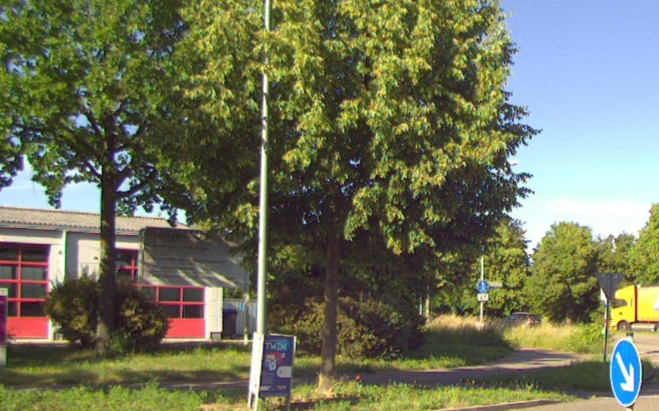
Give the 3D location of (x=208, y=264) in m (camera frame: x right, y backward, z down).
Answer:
(-3.51, -23.46, 1.69)

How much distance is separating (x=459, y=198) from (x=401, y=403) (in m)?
3.53

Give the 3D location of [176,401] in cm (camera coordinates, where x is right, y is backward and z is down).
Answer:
(-218, -1124, 270)

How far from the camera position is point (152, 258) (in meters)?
22.7

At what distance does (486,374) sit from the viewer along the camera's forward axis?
18631 mm

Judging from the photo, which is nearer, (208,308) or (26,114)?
(26,114)

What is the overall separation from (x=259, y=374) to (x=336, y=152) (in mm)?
3880

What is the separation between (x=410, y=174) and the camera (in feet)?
39.5

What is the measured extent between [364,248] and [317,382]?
2647mm

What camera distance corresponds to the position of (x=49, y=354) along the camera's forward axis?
734 inches

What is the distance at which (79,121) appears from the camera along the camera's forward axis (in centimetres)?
2016

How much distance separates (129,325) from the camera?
805 inches

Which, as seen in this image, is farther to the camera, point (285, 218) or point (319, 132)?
point (285, 218)

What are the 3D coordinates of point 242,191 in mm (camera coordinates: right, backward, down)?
(-1355, -12783, -195)

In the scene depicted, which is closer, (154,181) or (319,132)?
(319,132)

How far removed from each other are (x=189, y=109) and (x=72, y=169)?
8768 mm

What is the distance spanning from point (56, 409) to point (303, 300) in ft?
39.5

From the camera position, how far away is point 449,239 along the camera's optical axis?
44.3 feet

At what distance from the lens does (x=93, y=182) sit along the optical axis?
826 inches

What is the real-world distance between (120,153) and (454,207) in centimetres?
1305

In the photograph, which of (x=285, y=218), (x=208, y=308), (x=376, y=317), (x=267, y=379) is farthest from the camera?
(x=208, y=308)

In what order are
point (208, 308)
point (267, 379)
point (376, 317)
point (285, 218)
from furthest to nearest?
point (208, 308), point (376, 317), point (285, 218), point (267, 379)

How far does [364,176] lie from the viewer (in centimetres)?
1374
